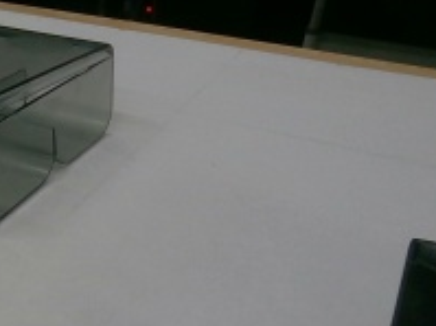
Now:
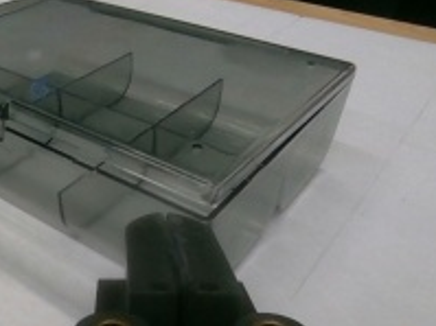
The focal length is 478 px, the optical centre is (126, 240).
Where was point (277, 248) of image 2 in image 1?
[59, 188]
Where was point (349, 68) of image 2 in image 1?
[103, 47]
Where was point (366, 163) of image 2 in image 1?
[146, 127]
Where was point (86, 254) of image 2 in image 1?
out of view
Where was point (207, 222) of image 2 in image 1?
out of view
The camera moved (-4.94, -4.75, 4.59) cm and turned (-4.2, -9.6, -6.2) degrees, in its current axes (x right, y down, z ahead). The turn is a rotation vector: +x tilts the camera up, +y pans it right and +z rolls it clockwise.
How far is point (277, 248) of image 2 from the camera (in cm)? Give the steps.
Match in image 1: (59, 188)
Lens distortion: small
Corrected for the turn = (59, 188) rotated by (4.2, 9.6, 6.2) degrees = (147, 150)
Shift in x = 147 − 277 = -130 px
Pixels from centre = 147 − 126 = 21 px
Depth = (focal length × move right − pixels from centre × move ahead) / shift = (478 × (-4.94) − 21 × 4.59) / (-130) = (-2361.32 − 96.39) / (-130) = -2457.71 / (-130) = 18.9 cm
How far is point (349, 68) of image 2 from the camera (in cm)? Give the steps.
Match in image 1: (103, 47)
Lens distortion: small
Corrected for the turn = (103, 47) rotated by (4.2, 9.6, 6.2) degrees = (208, 6)
Shift in x = 208 − 349 = -141 px
Pixels from centre = 208 − 126 = 82 px
Depth = (focal length × move right − pixels from centre × move ahead) / shift = (478 × (-4.94) − 82 × 4.59) / (-141) = (-2361.32 − 376.38) / (-141) = -2737.7 / (-141) = 19.4 cm
